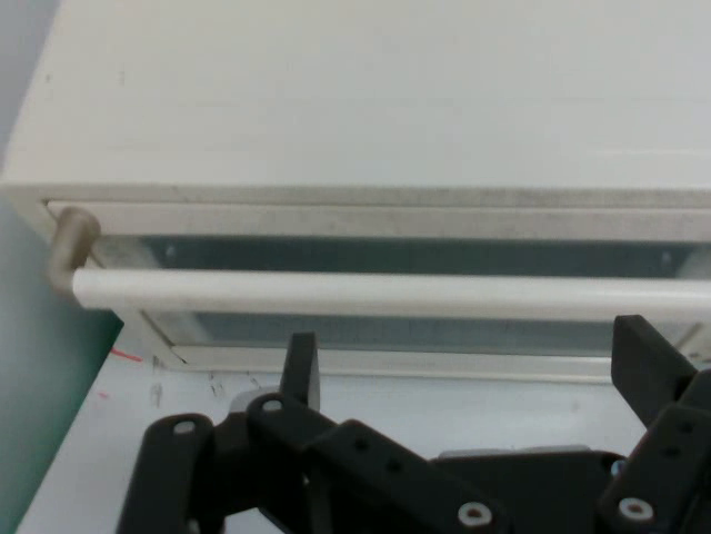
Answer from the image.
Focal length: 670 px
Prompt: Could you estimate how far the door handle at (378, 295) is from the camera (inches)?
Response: approximately 12.8 inches

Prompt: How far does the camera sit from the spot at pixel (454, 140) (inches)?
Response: approximately 13.0 inches

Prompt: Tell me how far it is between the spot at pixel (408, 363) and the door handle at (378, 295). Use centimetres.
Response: approximately 24.2 centimetres

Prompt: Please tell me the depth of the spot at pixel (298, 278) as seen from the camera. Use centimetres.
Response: approximately 33.2 centimetres

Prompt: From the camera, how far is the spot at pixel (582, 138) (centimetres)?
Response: approximately 32.5 centimetres

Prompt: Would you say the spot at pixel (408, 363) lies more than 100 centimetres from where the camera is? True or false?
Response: false

